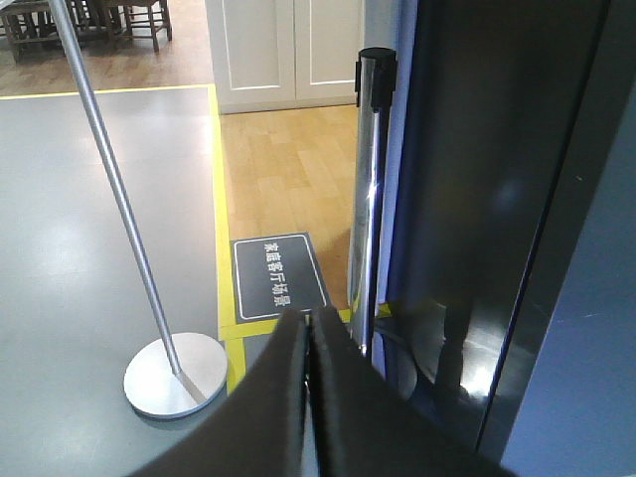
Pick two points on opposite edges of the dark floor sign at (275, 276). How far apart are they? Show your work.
Physical size ≈ 29.5 cm
Endpoints: (234, 282), (319, 270)
Size in the image = √((319 - 234)² + (282 - 270)²) = 86 px
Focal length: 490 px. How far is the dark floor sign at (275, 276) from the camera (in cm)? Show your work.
Depth = focal length · physical size / size in the image = 490 · 29.5 / 86 = 168.1 cm
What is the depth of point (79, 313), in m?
1.580
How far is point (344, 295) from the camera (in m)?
1.623
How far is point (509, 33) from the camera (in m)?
0.747
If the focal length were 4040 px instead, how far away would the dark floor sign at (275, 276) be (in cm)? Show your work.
Depth = focal length · physical size / size in the image = 4040 · 29.5 / 86 = 1385.8 cm
